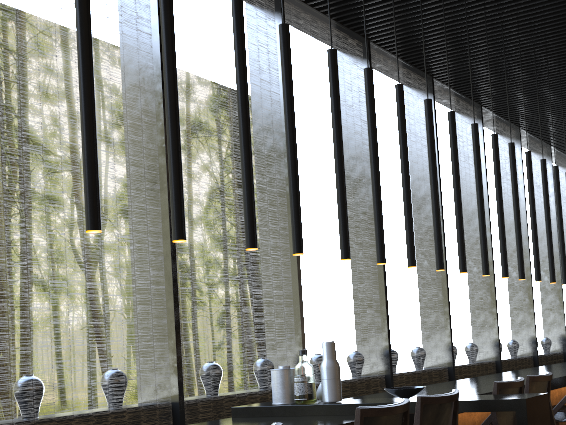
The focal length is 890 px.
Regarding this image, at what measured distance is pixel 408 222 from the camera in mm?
5982

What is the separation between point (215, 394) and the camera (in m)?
6.05

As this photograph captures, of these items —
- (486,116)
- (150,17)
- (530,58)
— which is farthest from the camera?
(486,116)

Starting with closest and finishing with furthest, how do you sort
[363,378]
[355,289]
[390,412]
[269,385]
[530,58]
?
1. [390,412]
2. [269,385]
3. [363,378]
4. [355,289]
5. [530,58]

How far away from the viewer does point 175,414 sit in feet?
18.2

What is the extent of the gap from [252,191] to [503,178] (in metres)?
7.80

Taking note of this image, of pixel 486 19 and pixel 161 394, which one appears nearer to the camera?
pixel 161 394

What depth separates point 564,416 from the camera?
6376mm

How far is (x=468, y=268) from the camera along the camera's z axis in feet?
33.3

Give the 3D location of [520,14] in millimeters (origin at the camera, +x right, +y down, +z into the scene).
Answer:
(2129, -1765, 8013)

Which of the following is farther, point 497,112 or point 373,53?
point 497,112

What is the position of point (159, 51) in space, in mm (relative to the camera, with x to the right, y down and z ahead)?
(-790, -1029, 5886)

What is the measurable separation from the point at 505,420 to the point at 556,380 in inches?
99.5

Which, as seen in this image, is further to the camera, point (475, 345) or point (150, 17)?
point (475, 345)

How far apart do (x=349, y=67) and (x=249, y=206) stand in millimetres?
4468

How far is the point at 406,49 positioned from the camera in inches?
348

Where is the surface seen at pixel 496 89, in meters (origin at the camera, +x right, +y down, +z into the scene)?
(2.49, -1.43, 10.34)

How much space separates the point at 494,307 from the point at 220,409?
18.2ft

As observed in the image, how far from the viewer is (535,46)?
350 inches

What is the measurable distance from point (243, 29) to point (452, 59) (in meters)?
5.11

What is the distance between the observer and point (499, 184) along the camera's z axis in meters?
7.65

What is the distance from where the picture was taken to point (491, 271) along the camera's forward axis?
35.1 feet

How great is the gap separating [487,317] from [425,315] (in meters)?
1.98
